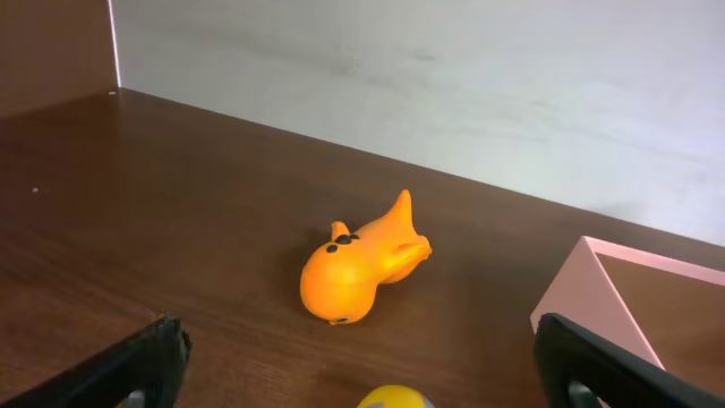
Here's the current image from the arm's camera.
**Range to the spot at pixel (382,210)?
(A) 0.48 metres
(B) 0.98 metres**
(A)

**Which sits further from the lens, the spot at pixel (562,376) or the spot at pixel (480,204)?
(A) the spot at pixel (562,376)
(B) the spot at pixel (480,204)**
(B)

**distance camera the spot at pixel (506,196)
(A) 1.07 metres
(B) 0.59 metres**
(B)

